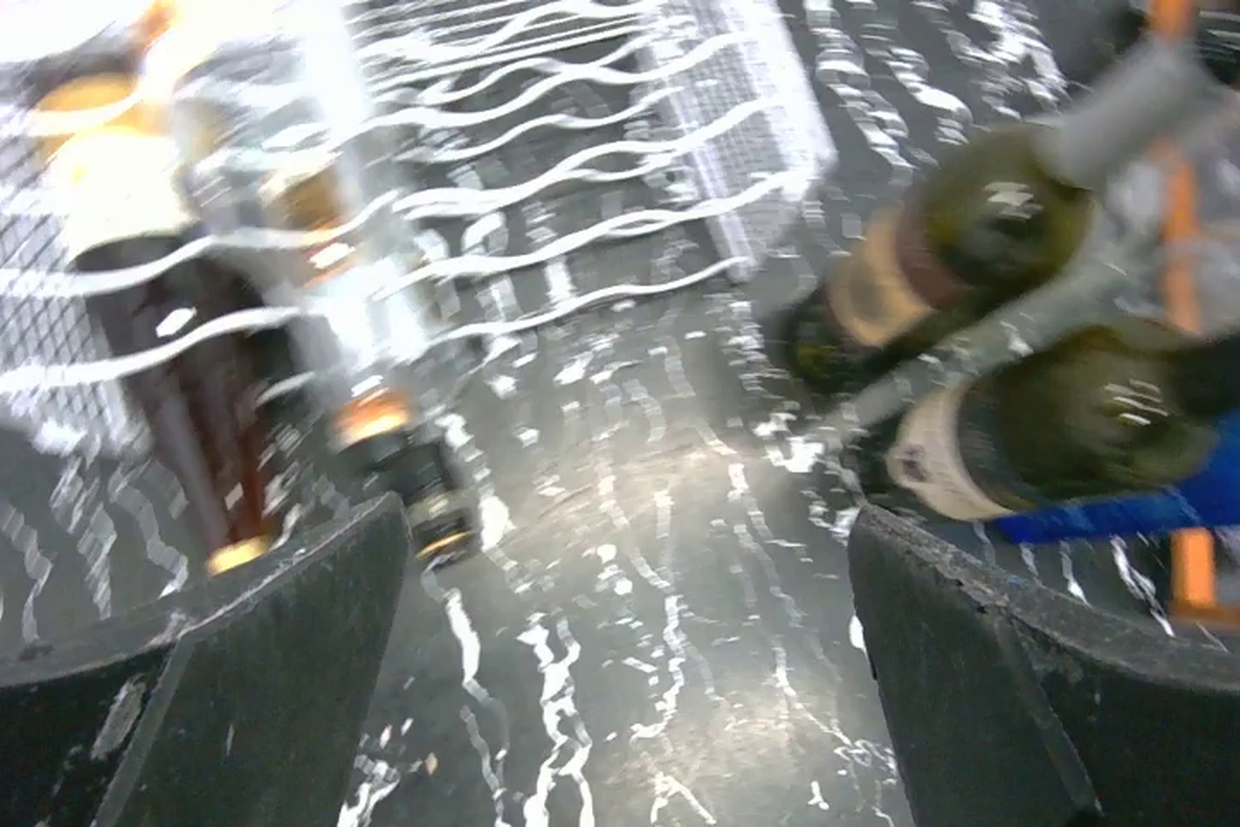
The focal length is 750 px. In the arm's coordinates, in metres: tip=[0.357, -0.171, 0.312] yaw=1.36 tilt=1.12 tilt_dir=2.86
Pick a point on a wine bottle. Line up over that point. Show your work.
Wine bottle: at (1085, 422)
Going straight down, the gripper lands at: (551, 571)
Offset right in the picture ≈ 0.196 m
Offset up in the picture ≈ 0.051 m
Picture right, in the arm's axes = (cos(yaw), sin(yaw)) = (cos(1.36), sin(1.36)) = (0.209, 0.978)
Picture up, in the arm's axes = (-sin(yaw), cos(yaw)) = (-0.978, 0.209)
Move = offset right * picture right + offset up * picture up = 0.196 * (0.209, 0.978) + 0.051 * (-0.978, 0.209) = (-0.009, 0.202) m
Target = tip + move = (0.357, -0.171) + (-0.009, 0.202) = (0.348, 0.031) m
Length of the move = sqrt((-0.009)^2 + 0.202^2) = 0.202 m
Lined up already (within 0.02 m)? 0.202 >= 0.02, so no
